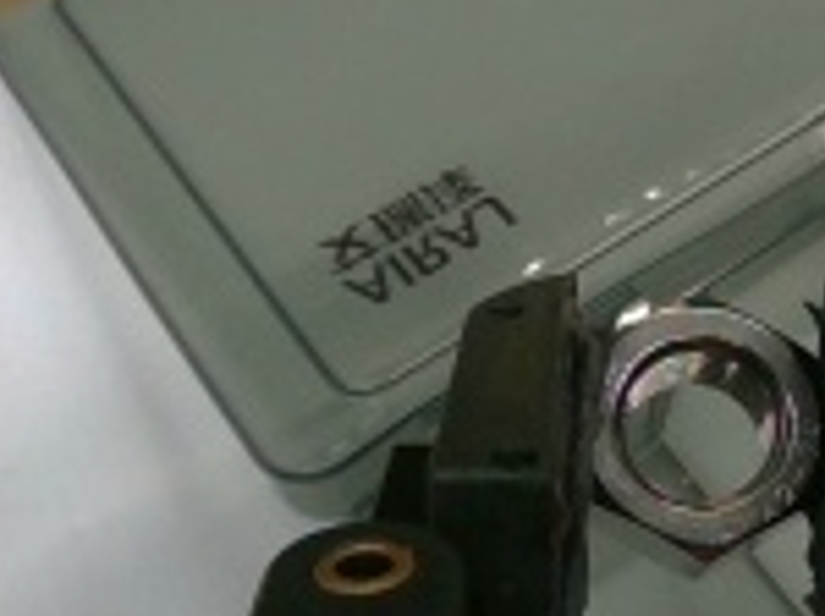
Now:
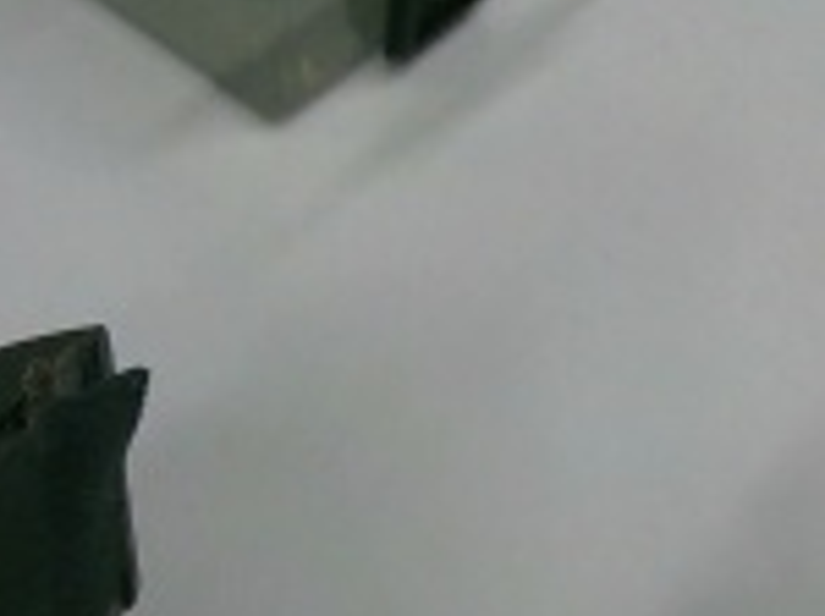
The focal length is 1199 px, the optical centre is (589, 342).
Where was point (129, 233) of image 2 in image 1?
out of view
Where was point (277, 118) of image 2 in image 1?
out of view
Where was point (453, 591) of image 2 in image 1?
out of view
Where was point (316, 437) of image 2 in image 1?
out of view
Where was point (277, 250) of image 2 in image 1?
out of view
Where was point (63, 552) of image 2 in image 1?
on the gripper
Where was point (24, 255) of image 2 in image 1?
out of view
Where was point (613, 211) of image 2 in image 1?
out of view
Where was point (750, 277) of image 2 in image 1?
out of view
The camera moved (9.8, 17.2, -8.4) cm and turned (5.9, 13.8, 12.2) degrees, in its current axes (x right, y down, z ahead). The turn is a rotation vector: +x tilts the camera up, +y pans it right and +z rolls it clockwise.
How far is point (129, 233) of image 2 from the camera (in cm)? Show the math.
Same point in image 1: out of view, so can't triangulate
Estimated depth ≈ 19.2 cm
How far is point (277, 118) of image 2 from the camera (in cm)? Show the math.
Same point in image 1: out of view, so can't triangulate
Estimated depth ≈ 20.9 cm
